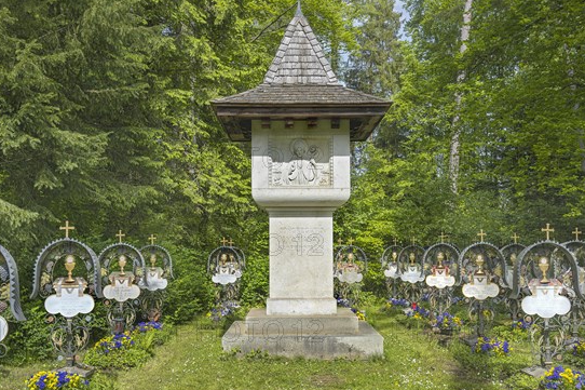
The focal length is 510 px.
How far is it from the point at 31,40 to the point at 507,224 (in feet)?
51.6

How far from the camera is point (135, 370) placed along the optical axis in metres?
8.77

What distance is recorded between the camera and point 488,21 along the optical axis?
1706cm

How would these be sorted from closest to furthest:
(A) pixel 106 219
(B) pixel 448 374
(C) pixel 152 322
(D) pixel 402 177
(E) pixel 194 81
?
(B) pixel 448 374 < (C) pixel 152 322 < (A) pixel 106 219 < (E) pixel 194 81 < (D) pixel 402 177

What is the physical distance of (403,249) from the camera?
16.2 m

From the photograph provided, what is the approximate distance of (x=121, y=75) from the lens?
12.8 meters

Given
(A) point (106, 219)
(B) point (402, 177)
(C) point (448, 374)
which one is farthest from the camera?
(B) point (402, 177)

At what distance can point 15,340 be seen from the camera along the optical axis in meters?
8.99

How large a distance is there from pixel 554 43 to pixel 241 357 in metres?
12.6

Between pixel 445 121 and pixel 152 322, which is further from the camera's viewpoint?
pixel 445 121

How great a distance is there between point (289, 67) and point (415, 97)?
633 inches

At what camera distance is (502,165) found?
18.2 m

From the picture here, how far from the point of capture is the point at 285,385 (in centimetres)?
779

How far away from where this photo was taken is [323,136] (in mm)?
10312

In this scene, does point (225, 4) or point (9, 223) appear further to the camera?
point (225, 4)

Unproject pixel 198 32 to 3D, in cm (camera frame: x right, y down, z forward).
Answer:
(-342, -585, 1824)

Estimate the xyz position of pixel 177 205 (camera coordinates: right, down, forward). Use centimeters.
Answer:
(-382, 36, 1684)

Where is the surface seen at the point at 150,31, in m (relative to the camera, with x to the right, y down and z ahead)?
(-3.82, -4.38, 13.53)

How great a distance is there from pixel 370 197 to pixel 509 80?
779 centimetres

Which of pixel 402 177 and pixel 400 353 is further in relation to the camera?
pixel 402 177

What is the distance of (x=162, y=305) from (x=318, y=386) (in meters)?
5.77

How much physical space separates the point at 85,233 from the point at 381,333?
7907 millimetres

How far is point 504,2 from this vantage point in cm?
1694
